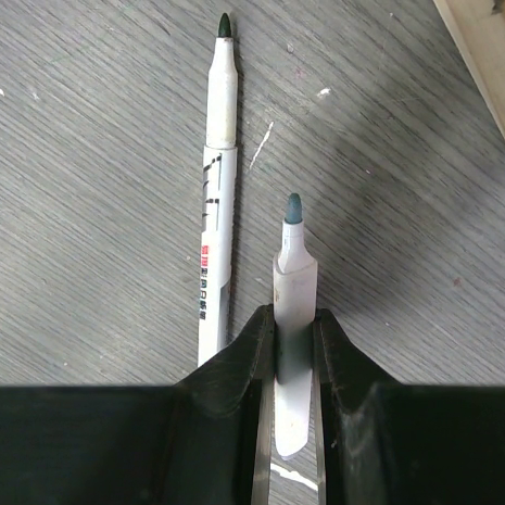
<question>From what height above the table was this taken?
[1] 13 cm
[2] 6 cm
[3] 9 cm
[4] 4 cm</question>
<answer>[1]</answer>
